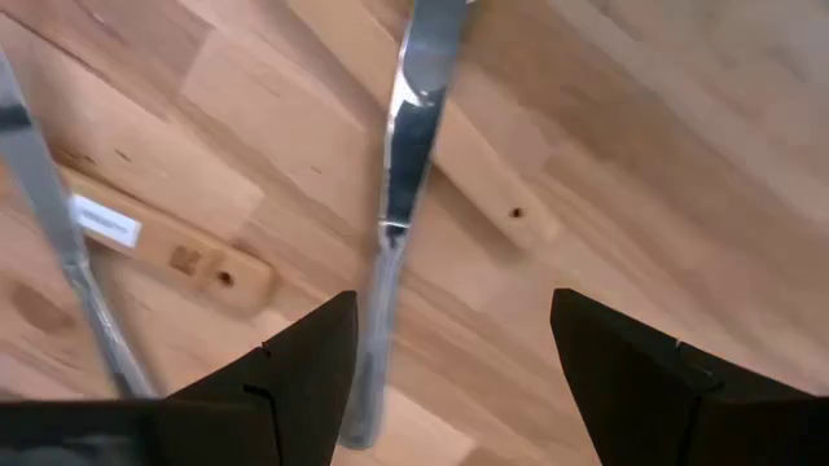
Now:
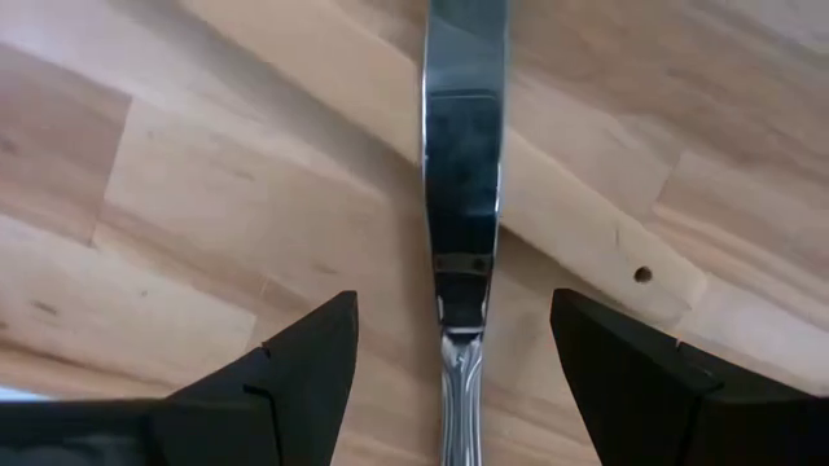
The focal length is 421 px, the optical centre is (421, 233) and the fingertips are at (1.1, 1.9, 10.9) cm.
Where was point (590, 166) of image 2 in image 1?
[500, 138]
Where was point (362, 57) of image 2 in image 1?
[365, 33]
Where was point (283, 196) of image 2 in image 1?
[297, 113]
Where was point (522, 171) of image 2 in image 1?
[453, 132]
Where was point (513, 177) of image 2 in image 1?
[446, 135]
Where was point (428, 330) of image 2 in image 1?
[371, 225]
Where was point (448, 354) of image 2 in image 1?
[382, 243]
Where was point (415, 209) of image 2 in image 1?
[378, 141]
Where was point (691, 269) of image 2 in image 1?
[548, 216]
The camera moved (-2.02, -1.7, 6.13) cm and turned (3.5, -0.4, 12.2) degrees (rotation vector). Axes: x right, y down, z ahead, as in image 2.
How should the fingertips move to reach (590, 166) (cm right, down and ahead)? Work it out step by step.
Match in image 1: (500, 138)
Lens distortion: small
With the camera's turn undone = (500, 138) rotated by (-3.5, 0.4, -12.2) degrees = (483, 150)
Shift in x = 483 − 590 = -107 px
Pixels from centre = 483 − 421 = 62 px
Depth = (focal length × move right − pixels from centre × move ahead) / shift = (421 × (-2.02) − 62 × 6.13) / (-107) = (-850.42 − 380.06) / (-107) = -1230.48 / (-107) = 11.5 cm
Right of the camera = (x − centre x) × depth / focal length = (590 − 421) × 11.5 / 421 = 4.6 cm
Down from the camera = (y − centre y) × depth / focal length = (166 − 233) × 11.5 / 421 = -1.8 cm
From the fingertips = (right, down, depth) − fingertips = (4.6, -1.8, 11.5) − (1.1, 1.9, 10.9) = (3.5, -3.7, 0.6) cm
Between the fingers? no
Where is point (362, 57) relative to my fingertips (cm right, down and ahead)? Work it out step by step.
Match in image 1: (365, 33)
Lens distortion: small
With the camera's turn undone = (365, 33) rotated by (-3.5, 0.4, -12.2) degrees = (332, 79)
Shift in x = 332 − 362 = -30 px
Pixels from centre = 332 − 421 = -89 px
Depth = (focal length × move right − pixels from centre × move ahead) / shift = (421 × (-2.02) − (-89) × 6.13) / (-30) = (-850.42 − (-545.57)) / (-30) = -304.85 / (-30) = 10.2 cm
Right of the camera = (x − centre x) × depth / focal length = (362 − 421) × 10.2 / 421 = -1.4 cm
Down from the camera = (y − centre y) × depth / focal length = (57 − 233) × 10.2 / 421 = -4.3 cm
From the fingertips = (right, down, depth) − fingertips = (-1.4, -4.3, 10.2) − (1.1, 1.9, 10.9) = (-2.5, -6.2, -0.7) cm
Between the fingers? no
